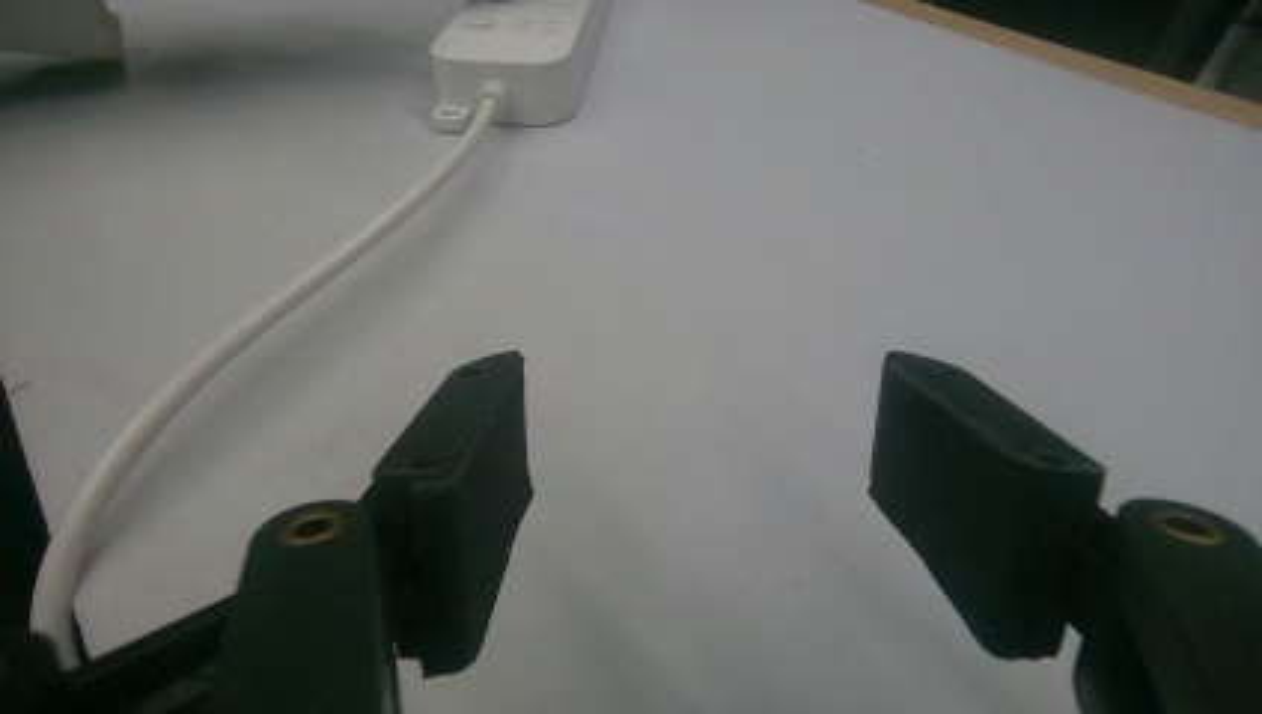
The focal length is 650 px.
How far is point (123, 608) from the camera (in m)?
0.147
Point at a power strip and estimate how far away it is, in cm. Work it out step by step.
Location: (522, 43)
Opposite edges: (436, 65), (590, 65)
Size in pixels = 590 - 436 = 154 px
True size ≈ 7.5 cm
Depth = focal length * true size / size in pixels = 650 * 7.5 / 154 = 31.7 cm
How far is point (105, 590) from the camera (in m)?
0.150
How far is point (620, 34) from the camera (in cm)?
39.4
